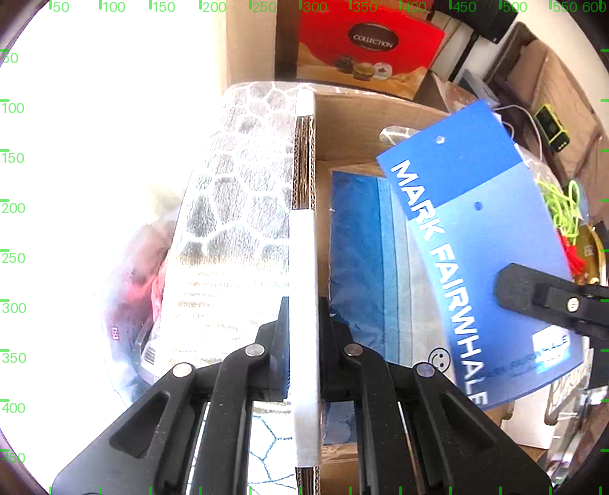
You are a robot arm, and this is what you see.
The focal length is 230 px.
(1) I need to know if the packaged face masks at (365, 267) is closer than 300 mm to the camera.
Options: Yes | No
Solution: Yes
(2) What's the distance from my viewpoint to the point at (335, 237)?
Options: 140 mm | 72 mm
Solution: 140 mm
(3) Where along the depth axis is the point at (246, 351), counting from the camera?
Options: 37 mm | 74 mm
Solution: 74 mm
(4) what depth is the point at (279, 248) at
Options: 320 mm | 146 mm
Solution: 146 mm
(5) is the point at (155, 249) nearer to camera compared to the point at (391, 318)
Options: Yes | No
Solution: No
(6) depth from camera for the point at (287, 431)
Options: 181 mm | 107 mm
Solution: 107 mm
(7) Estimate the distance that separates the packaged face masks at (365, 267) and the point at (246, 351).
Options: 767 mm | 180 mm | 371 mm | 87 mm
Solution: 87 mm
